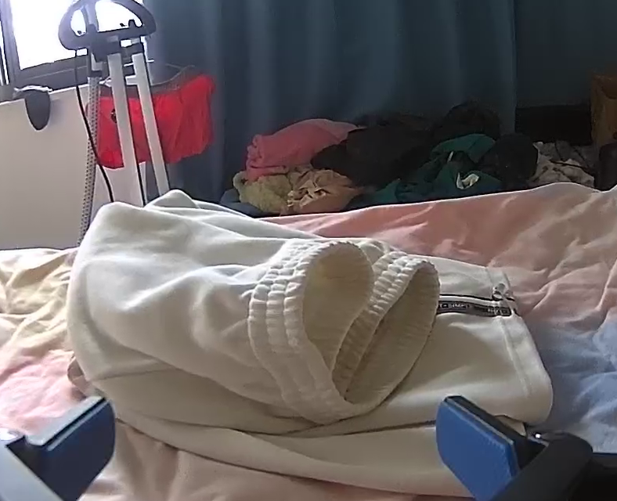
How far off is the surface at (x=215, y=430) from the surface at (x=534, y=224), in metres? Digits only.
0.488
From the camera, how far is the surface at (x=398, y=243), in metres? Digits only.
0.692
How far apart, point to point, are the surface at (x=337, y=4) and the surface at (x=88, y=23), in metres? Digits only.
0.785
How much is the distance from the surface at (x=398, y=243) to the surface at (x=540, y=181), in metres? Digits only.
0.771
